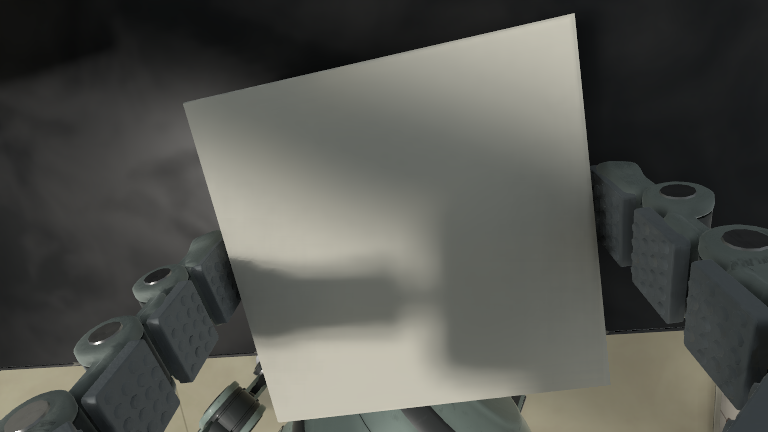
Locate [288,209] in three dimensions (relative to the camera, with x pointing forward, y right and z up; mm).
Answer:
(133, -28, 2)

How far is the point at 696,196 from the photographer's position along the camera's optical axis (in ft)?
0.348

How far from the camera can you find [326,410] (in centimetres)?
15.0

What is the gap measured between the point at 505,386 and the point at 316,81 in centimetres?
10.9

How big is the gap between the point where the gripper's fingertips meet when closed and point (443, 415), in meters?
0.327

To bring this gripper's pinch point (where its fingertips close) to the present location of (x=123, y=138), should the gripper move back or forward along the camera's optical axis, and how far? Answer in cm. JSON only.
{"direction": "forward", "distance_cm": 2.4}

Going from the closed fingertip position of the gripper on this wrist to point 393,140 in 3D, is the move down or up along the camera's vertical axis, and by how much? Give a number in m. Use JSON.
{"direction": "up", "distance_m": 0.025}

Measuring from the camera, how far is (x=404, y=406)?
146mm

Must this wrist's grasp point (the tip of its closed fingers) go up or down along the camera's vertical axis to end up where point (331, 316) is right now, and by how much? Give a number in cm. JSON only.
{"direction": "down", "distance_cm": 2.8}

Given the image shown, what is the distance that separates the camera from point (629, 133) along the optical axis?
15.5 cm

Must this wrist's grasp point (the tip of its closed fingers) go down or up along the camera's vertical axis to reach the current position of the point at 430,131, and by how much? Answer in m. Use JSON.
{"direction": "up", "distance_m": 0.027}

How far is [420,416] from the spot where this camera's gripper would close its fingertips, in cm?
32.0

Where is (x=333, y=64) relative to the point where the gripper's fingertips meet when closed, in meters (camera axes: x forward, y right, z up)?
(0.009, -0.025, 0.058)

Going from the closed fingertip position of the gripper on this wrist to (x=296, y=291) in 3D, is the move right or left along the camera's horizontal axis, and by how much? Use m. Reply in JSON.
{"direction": "left", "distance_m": 0.035}

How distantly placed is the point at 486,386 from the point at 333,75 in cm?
10.5

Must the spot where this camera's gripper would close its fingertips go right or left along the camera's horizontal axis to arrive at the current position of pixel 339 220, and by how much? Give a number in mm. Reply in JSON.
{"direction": "left", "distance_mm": 20}

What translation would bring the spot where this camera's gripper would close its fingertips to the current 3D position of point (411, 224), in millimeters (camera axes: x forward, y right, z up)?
(-19, 1, 2)

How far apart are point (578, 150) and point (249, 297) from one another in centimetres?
10.7

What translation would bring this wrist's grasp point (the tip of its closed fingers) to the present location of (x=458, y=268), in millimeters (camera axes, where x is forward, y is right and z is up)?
(-17, 15, -12)

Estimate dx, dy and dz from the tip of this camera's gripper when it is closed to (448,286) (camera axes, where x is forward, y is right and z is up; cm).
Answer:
(-1.5, 1.2, -1.7)
